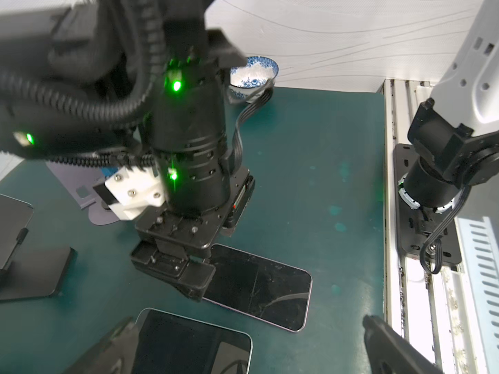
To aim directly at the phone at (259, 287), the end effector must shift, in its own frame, down.
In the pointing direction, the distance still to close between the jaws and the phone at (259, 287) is 16.2 cm.
